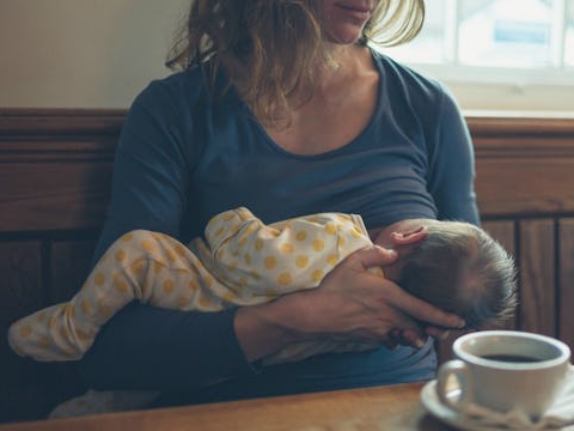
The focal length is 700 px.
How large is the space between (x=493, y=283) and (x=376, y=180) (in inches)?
10.9

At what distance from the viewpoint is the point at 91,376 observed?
99 cm

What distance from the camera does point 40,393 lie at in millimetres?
1299

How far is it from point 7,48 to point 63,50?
0.32 ft

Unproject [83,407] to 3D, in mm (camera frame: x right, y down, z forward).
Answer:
(-314, 296, 1092)

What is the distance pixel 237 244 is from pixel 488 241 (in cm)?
35

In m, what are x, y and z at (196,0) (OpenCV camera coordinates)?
(-0.16, -0.38, 1.25)

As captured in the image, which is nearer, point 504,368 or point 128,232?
point 504,368

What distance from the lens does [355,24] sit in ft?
3.72

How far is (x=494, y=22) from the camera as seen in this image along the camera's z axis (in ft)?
5.94

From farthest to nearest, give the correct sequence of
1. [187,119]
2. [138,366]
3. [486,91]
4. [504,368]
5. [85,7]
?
[486,91]
[85,7]
[187,119]
[138,366]
[504,368]

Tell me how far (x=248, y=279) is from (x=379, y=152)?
34cm

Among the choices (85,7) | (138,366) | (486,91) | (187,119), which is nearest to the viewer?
(138,366)

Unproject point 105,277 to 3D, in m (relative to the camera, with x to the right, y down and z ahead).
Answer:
(-0.24, 0.08, 0.94)

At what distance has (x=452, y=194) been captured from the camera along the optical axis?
121 centimetres

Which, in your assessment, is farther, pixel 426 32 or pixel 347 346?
pixel 426 32

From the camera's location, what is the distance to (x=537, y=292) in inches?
60.5

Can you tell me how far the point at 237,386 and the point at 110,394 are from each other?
0.65 feet

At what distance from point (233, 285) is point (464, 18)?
113cm

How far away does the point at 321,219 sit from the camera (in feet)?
3.30

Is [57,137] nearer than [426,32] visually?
Yes

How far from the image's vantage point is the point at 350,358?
1024 millimetres

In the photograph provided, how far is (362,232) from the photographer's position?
3.34ft
